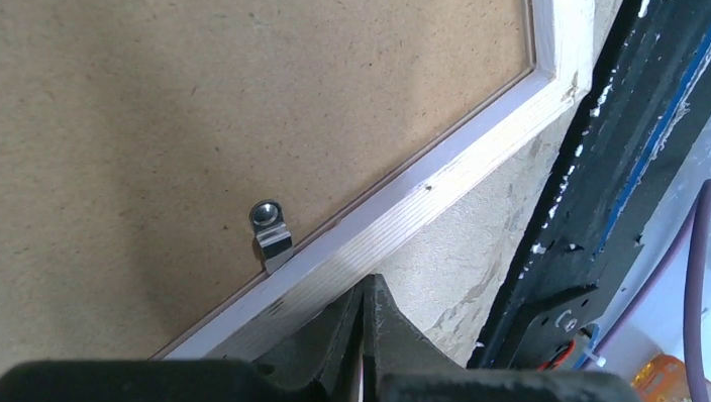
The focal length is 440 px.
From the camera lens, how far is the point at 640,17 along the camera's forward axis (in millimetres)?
152

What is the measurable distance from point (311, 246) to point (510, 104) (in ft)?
0.250

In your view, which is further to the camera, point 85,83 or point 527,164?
point 527,164

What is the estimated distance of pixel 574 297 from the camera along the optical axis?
0.241m

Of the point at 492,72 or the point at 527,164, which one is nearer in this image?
the point at 492,72

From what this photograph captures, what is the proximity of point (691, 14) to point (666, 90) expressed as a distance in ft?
0.107

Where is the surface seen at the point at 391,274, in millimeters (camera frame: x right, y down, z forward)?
(13, 27, 157)

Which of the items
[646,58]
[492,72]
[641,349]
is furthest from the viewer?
[641,349]

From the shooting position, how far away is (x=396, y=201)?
127 millimetres

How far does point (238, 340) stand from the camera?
118mm

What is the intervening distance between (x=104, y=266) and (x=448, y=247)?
0.115 metres

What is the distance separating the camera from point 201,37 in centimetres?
8.7

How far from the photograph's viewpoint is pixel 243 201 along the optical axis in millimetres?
109

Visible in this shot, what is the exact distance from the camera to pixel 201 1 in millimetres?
83

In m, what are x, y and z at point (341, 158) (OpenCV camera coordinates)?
(-0.003, -0.012, 0.119)

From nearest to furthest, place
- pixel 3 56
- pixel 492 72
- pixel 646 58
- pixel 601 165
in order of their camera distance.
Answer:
pixel 3 56 → pixel 492 72 → pixel 646 58 → pixel 601 165

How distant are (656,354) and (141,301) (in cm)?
60.8

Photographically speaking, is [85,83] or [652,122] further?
[652,122]

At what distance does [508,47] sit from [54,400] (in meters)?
0.133

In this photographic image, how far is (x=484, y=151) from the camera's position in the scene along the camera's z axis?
13.5cm

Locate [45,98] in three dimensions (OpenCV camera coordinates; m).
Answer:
(-0.053, -0.018, 0.079)

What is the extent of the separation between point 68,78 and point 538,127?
0.424ft

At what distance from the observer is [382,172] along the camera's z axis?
129 millimetres
